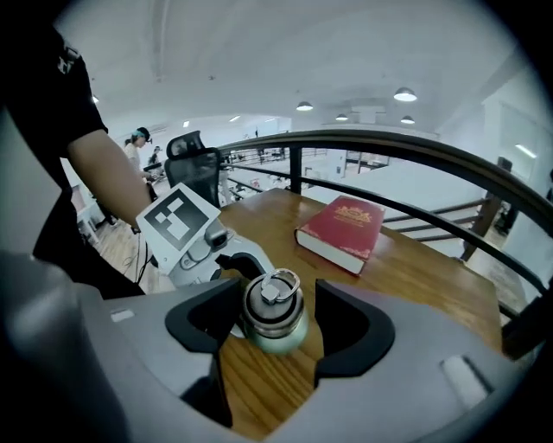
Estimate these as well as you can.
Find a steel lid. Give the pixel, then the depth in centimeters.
(273, 305), 9 centimetres

